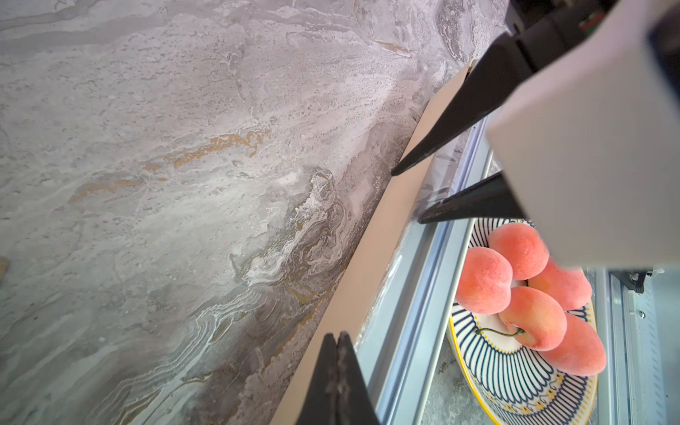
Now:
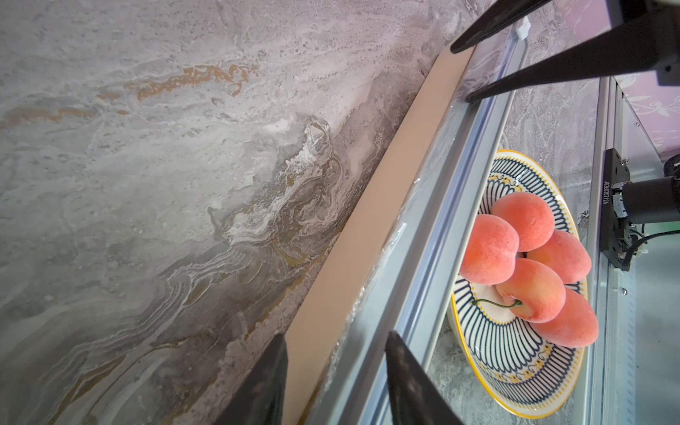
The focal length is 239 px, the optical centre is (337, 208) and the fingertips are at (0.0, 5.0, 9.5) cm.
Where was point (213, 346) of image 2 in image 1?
[234, 380]
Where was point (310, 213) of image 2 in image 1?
[318, 253]
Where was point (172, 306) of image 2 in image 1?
[200, 343]
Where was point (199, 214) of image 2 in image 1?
[222, 260]
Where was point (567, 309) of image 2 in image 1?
[570, 336]
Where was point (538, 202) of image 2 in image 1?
[530, 233]
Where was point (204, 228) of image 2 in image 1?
[226, 273]
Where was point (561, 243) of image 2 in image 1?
[559, 270]
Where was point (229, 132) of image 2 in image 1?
[247, 188]
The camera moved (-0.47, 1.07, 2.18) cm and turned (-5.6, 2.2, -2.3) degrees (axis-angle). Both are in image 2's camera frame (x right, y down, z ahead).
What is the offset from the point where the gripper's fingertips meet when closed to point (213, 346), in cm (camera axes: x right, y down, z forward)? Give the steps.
In image 1: (234, 380)
Lens distortion: small
With the camera's turn undone = (234, 380) rotated by (5.6, -2.2, 2.3) degrees = (224, 345)
Disparity in x = 224 − 213 = 11 px
Pixels from centre = 224 − 337 = -113 px
Depth = (focal length × move right − pixels from centre × move ahead) ÷ disparity = (239 × (-0.47) − (-113) × 2.18) ÷ 11 = (-112.33 − (-246.34)) ÷ 11 = 134.01 ÷ 11 = 12.2 cm
Right of the camera ≈ -6.3 cm
Down from the camera ≈ 6.6 cm
From the fingertips = (right, down, depth) − fingertips = (-6.3, 6.6, 12.2) − (0.0, 5.0, 9.5) = (-6.3, 1.6, 2.7) cm
Would closing now pinch that exact spot? no
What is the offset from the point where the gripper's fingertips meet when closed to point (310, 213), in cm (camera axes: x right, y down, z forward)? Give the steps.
In image 1: (318, 253)
Lens distortion: small, but non-square pixels can throw off triangulation
Depth by eye ≈ 16.4 cm
Right of the camera = (x − centre x) × depth ÷ focal length = (310 − 337) × 16.4 ÷ 239 = -1.9 cm
Down from the camera = (y − centre y) × depth ÷ focal length = (213 − 208) × 16.4 ÷ 239 = 0.3 cm
From the fingertips = (right, down, depth) − fingertips = (-1.9, 0.3, 16.4) − (0.0, 5.0, 9.5) = (-1.9, -4.7, 6.9) cm
Would closing now pinch that exact spot? no
